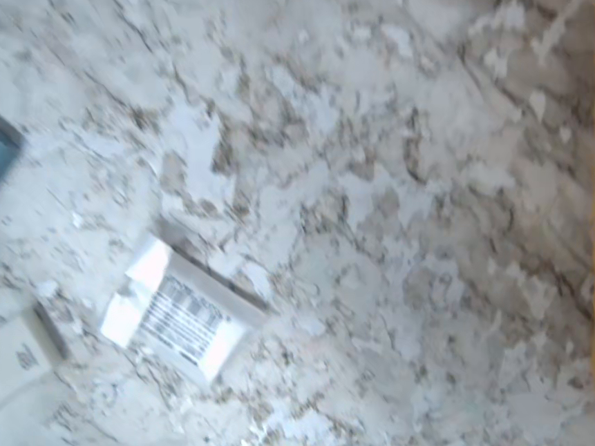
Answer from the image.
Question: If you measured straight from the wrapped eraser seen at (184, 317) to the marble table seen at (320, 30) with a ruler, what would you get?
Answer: Straight line: 108 millimetres.

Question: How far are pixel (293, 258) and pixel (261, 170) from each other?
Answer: About 33 millimetres.

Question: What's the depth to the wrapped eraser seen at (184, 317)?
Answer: The camera is 166 millimetres from the wrapped eraser seen at (184, 317).

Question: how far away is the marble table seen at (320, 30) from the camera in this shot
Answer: 172 millimetres or so.

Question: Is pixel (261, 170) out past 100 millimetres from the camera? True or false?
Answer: True.

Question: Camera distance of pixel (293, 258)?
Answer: Maybe 176 millimetres.

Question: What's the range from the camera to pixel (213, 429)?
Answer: Somewhere near 180 millimetres.

